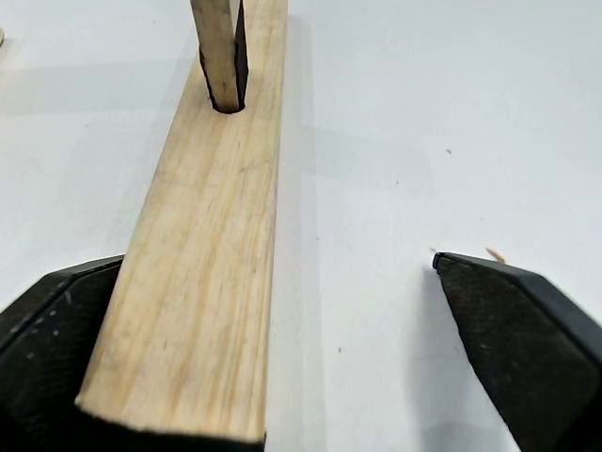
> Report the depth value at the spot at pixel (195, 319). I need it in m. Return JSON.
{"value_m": 0.066}
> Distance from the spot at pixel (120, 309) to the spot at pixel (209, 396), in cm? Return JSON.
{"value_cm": 3.0}
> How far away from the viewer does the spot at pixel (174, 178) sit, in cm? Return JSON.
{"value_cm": 8.4}
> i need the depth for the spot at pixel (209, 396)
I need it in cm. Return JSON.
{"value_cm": 5.9}
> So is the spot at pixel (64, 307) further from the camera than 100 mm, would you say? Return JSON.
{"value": false}
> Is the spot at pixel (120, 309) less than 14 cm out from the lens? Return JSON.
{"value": true}
